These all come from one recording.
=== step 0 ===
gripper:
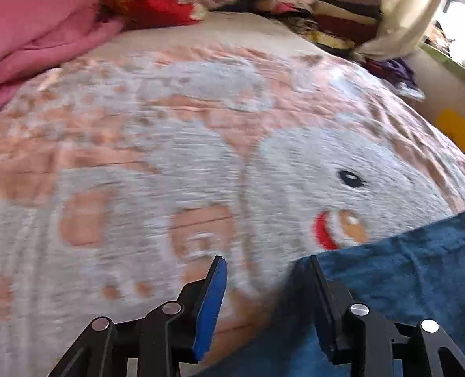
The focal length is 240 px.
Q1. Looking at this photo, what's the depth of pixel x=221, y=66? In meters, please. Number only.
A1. 0.392

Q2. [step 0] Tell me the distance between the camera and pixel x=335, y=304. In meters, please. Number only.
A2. 0.074

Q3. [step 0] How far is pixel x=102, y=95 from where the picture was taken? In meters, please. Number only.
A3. 0.289

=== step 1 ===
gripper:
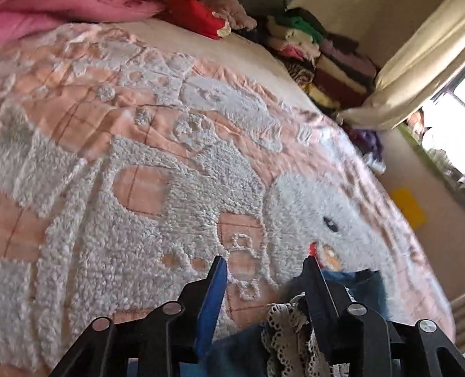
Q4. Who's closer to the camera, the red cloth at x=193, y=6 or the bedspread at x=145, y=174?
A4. bedspread

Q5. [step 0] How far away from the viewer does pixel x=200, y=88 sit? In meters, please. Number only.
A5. 0.313

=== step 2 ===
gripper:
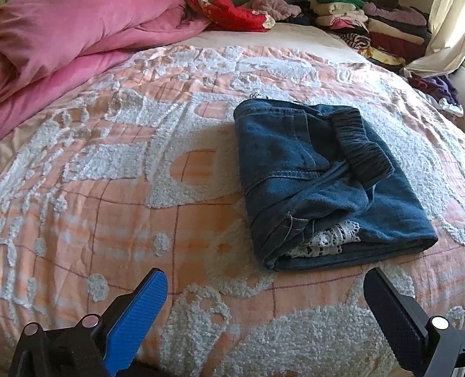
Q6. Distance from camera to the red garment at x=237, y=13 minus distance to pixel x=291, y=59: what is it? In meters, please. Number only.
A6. 0.299

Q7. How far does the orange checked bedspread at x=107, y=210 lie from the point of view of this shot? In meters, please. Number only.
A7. 0.208

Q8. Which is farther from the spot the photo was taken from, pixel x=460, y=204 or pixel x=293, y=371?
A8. pixel x=460, y=204

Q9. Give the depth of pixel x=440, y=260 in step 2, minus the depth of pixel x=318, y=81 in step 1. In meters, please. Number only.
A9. -1.384

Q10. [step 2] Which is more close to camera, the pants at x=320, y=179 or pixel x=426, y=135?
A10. pants at x=320, y=179

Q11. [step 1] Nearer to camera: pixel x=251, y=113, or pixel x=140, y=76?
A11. pixel x=140, y=76

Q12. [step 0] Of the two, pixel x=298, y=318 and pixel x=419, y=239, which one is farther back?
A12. pixel x=419, y=239

